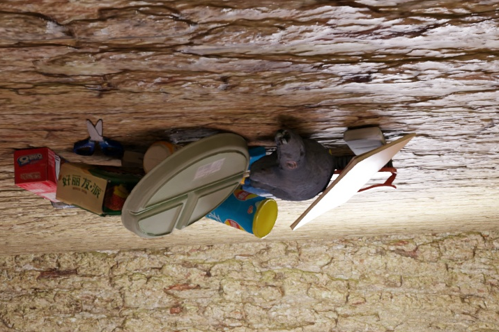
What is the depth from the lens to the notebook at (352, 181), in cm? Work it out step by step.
Opposite edges: (291, 229), (414, 134)
True span parallel to the image plane ≈ 25.5 cm
Span in the image = √((414 - 291)² + (229 - 134)²) = 155 px
Focal length ≈ 640 px
Distance = focal length × true span / span in the image = 640 × 25.5 / 155 = 105.3 cm
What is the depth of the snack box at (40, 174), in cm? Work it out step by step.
Opposite edges: (45, 147), (45, 198)
True span parallel to the image plane ≈ 8.6 cm
Span in the image = 198 - 147 = 51 px
Distance = focal length × true span / span in the image = 640 × 8.6 / 51 = 107.9 cm
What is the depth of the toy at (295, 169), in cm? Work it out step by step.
Opposite edges: (252, 163), (324, 189)
True span parallel to the image plane ≈ 12.4 cm
Span in the image = √((324 - 252)² + (189 - 163)²) = 77 px
Distance = focal length × true span / span in the image = 640 × 12.4 / 77 = 103.1 cm
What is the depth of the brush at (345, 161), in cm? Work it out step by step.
Opposite edges: (333, 170), (395, 178)
True span parallel to the image plane ≈ 11.5 cm
Span in the image = √((395 - 333)² + (178 - 170)²) = 63 px
Distance = focal length × true span / span in the image = 640 × 11.5 / 63 = 116.8 cm
